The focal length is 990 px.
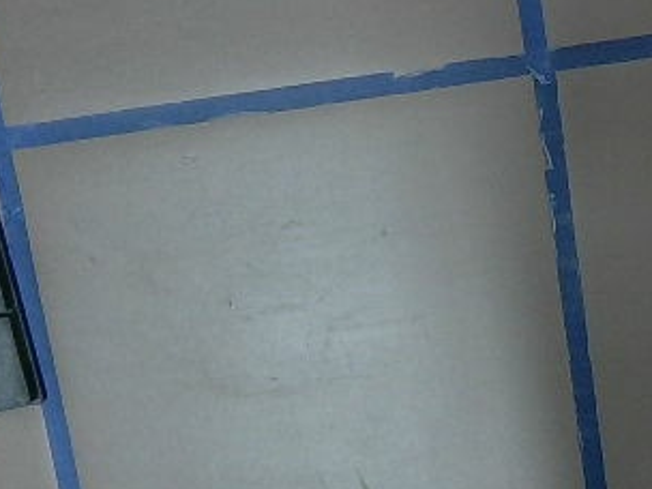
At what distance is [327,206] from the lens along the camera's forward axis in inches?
17.46

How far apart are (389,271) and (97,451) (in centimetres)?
16.0

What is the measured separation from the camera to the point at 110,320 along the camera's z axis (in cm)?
46.7

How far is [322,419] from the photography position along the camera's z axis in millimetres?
461

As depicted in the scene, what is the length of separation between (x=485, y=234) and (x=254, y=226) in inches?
4.05

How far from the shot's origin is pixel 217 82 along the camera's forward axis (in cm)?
44.1

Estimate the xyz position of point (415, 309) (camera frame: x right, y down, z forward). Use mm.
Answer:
(40, 29, 446)

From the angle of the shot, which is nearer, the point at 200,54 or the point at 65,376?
the point at 200,54

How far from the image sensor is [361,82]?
1.417 feet

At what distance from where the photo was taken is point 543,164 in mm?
427

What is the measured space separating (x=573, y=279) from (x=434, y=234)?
6.5cm

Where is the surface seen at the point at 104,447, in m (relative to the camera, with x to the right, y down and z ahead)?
(-0.101, 0.093, 0.478)

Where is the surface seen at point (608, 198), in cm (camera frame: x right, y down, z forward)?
(12.3, -2.0, 42.5)

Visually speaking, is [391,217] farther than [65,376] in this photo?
No

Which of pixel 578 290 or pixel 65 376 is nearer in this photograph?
pixel 578 290

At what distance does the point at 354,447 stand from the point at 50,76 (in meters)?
0.213

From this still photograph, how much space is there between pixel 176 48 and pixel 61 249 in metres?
0.105

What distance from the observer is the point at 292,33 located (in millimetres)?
432

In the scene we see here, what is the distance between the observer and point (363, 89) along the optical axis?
43.2 cm

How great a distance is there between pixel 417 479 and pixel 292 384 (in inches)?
2.84

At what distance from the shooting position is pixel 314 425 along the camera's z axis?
1.518ft
